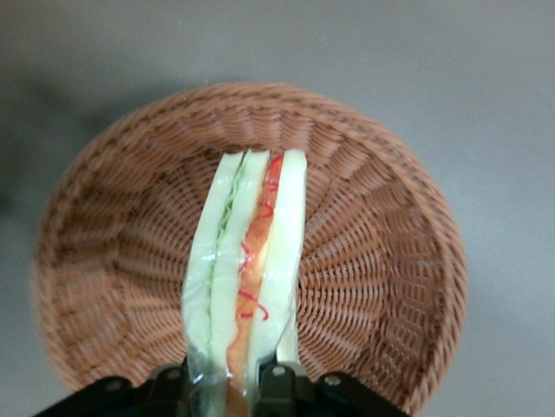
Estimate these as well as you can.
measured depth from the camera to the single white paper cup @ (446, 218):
can't see any single white paper cup
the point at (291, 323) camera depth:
140mm
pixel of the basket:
(364, 287)
